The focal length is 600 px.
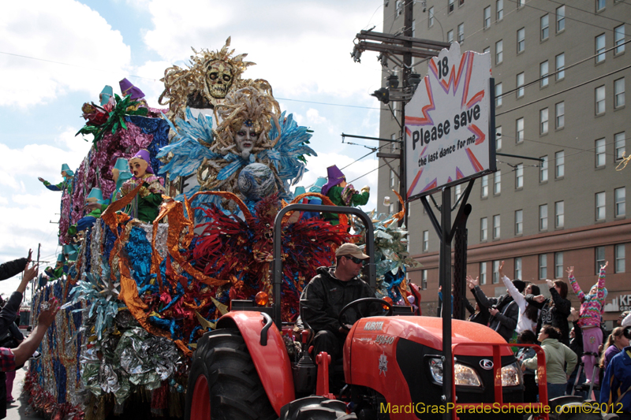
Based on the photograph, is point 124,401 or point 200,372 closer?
point 200,372

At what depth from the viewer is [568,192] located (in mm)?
25141

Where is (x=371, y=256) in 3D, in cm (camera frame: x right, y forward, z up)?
(50, 534, -42)

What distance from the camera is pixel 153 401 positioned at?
6.25 meters

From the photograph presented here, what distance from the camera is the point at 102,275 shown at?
6422 mm

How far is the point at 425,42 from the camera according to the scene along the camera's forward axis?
16.7 metres

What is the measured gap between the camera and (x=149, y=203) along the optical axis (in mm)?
7887

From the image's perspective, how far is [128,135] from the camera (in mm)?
9086

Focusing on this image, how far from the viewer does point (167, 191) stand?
892 cm

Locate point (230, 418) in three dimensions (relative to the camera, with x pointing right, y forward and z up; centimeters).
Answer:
(-59, 415, -145)

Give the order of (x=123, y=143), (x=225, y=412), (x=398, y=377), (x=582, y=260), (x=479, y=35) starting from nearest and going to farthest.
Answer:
(x=398, y=377) < (x=225, y=412) < (x=123, y=143) < (x=582, y=260) < (x=479, y=35)

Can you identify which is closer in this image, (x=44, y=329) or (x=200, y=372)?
(x=44, y=329)

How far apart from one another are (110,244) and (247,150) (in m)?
2.28

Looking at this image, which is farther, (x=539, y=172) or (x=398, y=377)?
(x=539, y=172)

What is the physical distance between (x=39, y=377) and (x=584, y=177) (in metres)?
21.4

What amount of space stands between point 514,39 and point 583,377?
23.4m

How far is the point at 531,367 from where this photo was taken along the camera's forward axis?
599 centimetres

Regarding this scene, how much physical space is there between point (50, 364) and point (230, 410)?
6.00m

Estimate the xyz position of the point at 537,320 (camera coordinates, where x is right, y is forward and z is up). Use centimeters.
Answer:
(287, 774, -143)

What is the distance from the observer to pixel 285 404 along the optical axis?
3.87 m

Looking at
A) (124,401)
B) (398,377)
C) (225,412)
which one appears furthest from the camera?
(124,401)

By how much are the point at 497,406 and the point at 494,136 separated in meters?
1.46

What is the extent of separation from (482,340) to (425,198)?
0.90 metres
